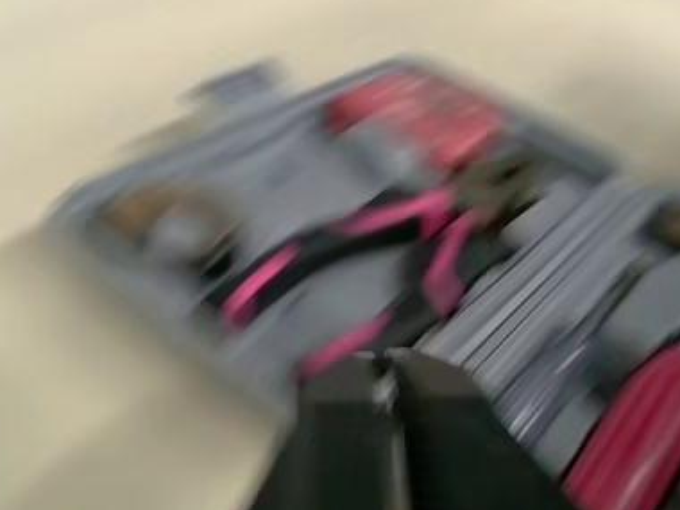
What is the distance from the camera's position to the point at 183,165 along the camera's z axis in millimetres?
230

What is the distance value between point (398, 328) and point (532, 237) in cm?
6.8

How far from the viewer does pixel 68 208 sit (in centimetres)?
21.8

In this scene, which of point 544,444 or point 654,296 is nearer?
point 544,444

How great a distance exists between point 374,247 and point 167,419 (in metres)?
0.08

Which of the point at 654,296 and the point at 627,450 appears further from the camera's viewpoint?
the point at 654,296

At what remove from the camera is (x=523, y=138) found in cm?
28.7

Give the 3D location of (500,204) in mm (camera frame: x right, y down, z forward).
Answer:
(54, -16, 242)

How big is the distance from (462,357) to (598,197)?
107 millimetres

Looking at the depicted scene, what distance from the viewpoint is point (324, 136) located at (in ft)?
0.89

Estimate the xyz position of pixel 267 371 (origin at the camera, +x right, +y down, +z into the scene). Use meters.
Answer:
(-0.018, 0.030, 0.178)

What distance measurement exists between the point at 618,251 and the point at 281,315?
116mm

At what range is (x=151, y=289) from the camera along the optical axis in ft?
0.65

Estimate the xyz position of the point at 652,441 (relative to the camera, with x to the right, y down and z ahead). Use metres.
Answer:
(0.076, 0.046, 0.171)

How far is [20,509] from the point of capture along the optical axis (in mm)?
146

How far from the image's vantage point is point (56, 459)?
15.5 cm

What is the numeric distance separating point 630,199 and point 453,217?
0.247 ft

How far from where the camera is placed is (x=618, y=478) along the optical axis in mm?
160

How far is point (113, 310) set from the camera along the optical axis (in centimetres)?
19.0

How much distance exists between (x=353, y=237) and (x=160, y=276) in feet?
0.19
